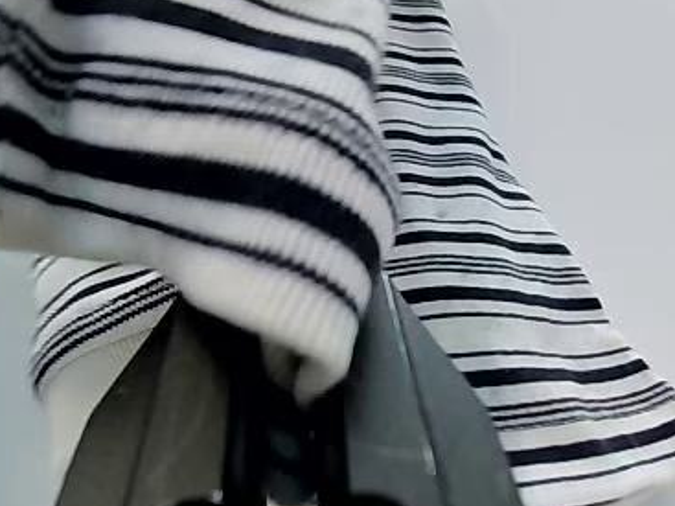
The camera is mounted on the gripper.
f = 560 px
I wonder if the point at [455, 111] is further away from the camera than the point at [157, 207]. Answer yes or no.
Answer: Yes
Tell me how far into the scene the point @ [170, 162] sits, measured from the camera.
Answer: Approximately 2.4 inches
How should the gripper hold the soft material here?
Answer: Grip it gently, without snagging the knit
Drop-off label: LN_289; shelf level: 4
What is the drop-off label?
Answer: The drop-off label is LN_289.
How far is the point @ [170, 162] away from the point at [455, 111]?
Answer: Approximately 5.6 inches
Which one's further back, the point at [661, 437] or the point at [429, 2]?
Answer: The point at [429, 2]
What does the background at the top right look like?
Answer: A plain, pale grey surface
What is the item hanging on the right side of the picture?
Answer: Striped knit fabric
